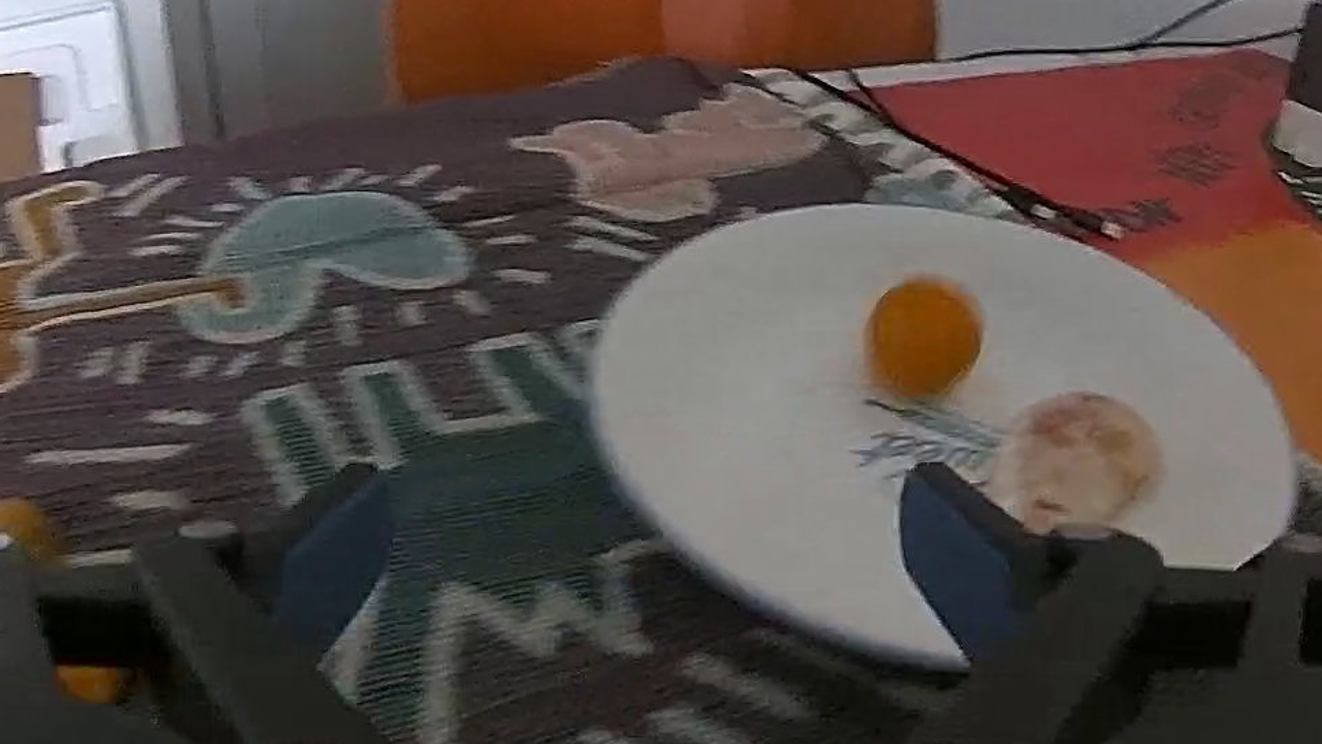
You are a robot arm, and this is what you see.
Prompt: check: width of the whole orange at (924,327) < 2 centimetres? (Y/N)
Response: N.

